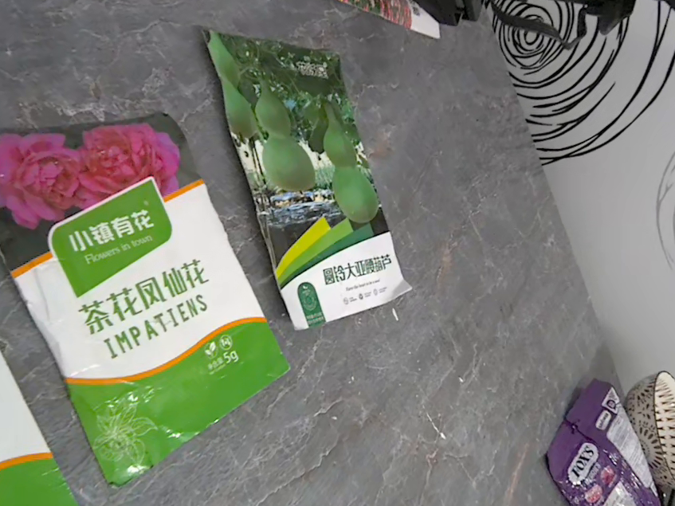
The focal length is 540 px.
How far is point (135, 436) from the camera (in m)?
0.234
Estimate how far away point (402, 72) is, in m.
0.461
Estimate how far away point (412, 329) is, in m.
0.391
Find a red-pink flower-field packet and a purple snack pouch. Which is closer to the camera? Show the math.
Red-pink flower-field packet: pixel (92, 200), depth ≈ 24.6 cm
Purple snack pouch: pixel (602, 479), depth ≈ 49.5 cm
Depths: 24.6 < 49.5
Answer: red-pink flower-field packet
